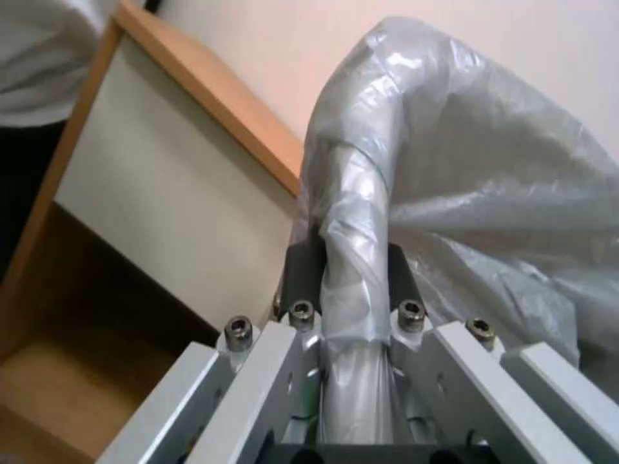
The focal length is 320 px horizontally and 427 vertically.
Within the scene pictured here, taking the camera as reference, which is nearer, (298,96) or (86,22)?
(86,22)

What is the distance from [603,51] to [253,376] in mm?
870

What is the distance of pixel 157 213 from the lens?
31.3cm

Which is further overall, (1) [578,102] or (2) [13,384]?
(1) [578,102]

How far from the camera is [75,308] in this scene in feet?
1.635

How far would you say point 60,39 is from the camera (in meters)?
0.306

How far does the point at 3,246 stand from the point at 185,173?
0.431m

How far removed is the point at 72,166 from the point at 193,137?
4.71 inches

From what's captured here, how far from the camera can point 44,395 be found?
1.295 feet

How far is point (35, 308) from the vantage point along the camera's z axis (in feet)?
1.294

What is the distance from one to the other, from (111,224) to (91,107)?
0.085m

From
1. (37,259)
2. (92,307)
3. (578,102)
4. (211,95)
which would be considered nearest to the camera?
(211,95)

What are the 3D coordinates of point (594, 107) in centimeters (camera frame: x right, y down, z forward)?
(59.2, -19.6, 64.9)

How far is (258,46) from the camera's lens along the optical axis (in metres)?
0.584

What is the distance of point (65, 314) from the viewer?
0.479 m

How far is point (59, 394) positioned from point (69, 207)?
22.3 cm

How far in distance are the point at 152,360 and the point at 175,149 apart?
353 mm

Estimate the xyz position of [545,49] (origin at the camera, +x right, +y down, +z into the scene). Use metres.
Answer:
(0.469, -0.274, 0.619)

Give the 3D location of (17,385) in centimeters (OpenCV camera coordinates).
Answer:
(-36.2, 14.2, 38.3)

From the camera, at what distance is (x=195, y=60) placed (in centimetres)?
33.5

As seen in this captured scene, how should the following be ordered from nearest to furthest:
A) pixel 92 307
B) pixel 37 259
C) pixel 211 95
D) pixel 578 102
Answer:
1. pixel 211 95
2. pixel 37 259
3. pixel 92 307
4. pixel 578 102

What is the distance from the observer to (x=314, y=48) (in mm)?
592

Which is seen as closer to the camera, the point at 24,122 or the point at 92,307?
the point at 24,122
